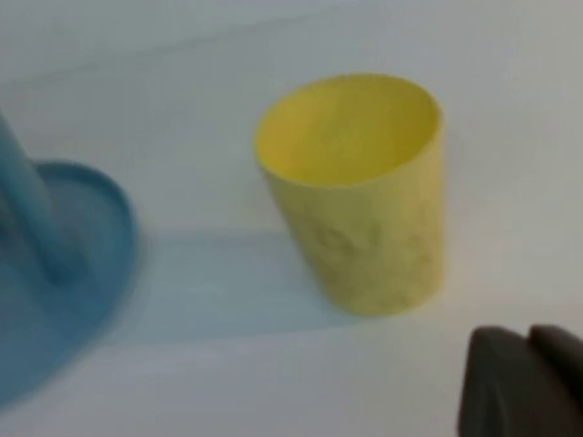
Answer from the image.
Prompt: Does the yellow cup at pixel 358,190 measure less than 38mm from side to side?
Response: no

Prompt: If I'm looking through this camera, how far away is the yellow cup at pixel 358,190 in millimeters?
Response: The yellow cup at pixel 358,190 sits about 283mm away.

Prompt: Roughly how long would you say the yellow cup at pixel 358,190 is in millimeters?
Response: It comes to about 105mm.

